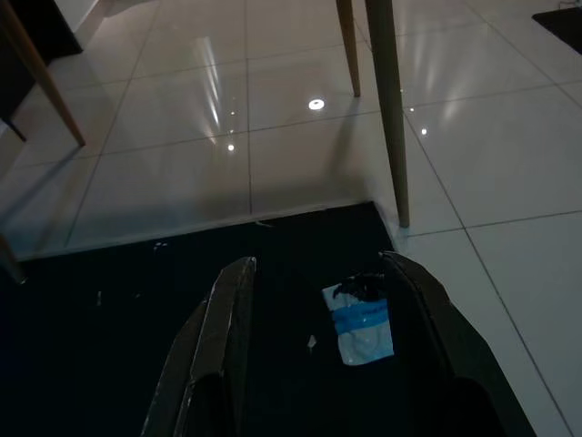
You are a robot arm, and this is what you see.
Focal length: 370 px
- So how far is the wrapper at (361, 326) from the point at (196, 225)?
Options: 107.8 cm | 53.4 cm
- 53.4 cm
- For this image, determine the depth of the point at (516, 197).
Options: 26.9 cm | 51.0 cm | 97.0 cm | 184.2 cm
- 97.0 cm
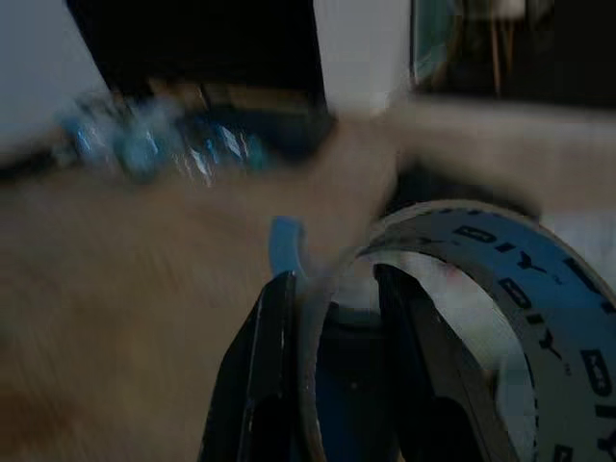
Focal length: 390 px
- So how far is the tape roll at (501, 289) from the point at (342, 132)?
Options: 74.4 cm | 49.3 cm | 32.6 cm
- 32.6 cm
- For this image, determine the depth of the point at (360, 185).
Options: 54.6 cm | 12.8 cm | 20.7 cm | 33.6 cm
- 33.6 cm
